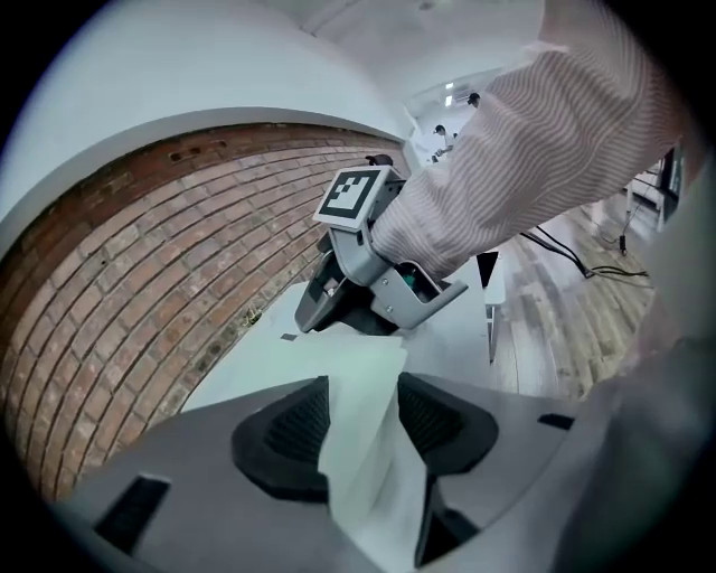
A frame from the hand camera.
Input: Is the gap between the camera and point 382,283 smaller than 21cm?
Output: Yes.
Input: Determine the additional camera distance of point 238,301 over point 377,299. Roughly is fine. Reply in plain English.
Output: Point 238,301 is 32cm farther back.
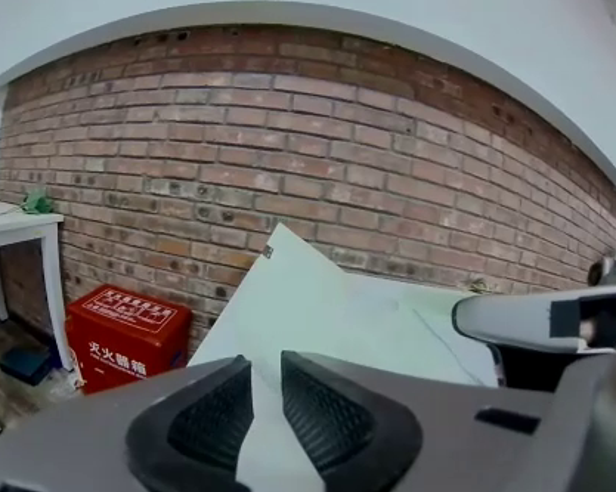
Input: Is the gap between the camera and point 454,250 smaller than 40cm?
Output: No.
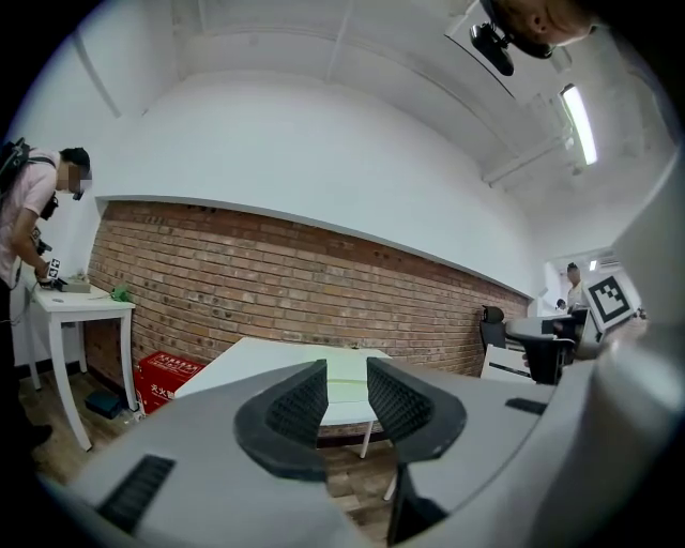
Input: Is the gap between the camera and point 404,137 smaller than 60cm?
Output: No.
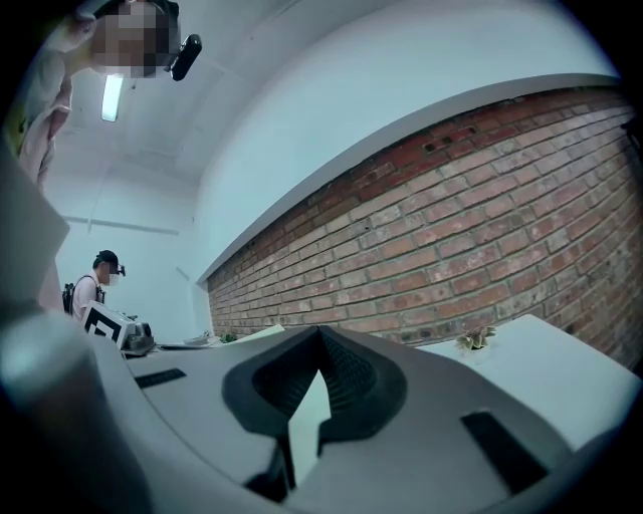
Input: Is the gap between the camera and point 228,189 smaller than 50cm?
Output: No.
